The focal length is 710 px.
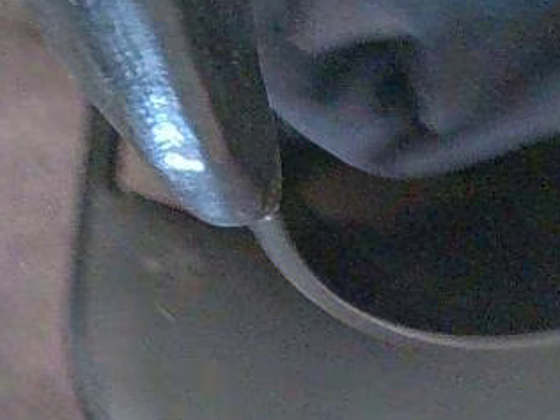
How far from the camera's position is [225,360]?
0.372 metres

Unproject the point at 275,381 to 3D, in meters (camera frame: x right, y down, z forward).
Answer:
(-0.002, 0.093, 0.377)

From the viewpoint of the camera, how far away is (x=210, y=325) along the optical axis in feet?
1.232

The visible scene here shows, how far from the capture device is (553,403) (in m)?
0.423

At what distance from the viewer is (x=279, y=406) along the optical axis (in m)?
0.374

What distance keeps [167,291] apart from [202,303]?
0.063 ft

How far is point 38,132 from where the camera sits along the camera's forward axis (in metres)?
0.569

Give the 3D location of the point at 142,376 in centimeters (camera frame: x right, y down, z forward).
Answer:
(-6.7, 8.2, 35.4)

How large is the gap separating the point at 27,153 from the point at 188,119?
52.7 centimetres

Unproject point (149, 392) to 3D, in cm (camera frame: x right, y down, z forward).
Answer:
(-6.3, 9.0, 35.3)

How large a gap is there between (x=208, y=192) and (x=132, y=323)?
288 millimetres

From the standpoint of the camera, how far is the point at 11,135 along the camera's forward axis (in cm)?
56.3

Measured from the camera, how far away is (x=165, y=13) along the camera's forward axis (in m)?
0.064

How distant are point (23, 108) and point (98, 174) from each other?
0.739 ft

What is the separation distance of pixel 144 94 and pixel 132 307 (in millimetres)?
307

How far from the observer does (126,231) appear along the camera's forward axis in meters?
0.377

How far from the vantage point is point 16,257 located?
0.596 m
